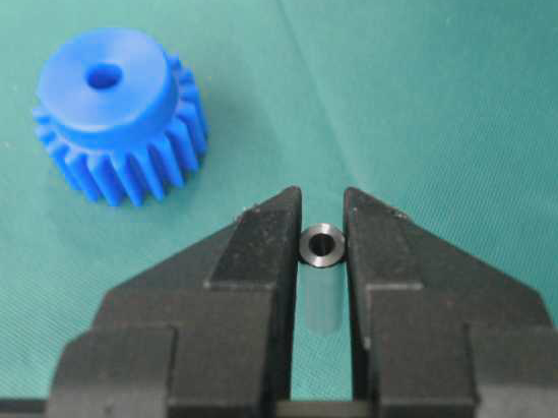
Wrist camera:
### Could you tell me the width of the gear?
63 mm

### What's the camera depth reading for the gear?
241 mm

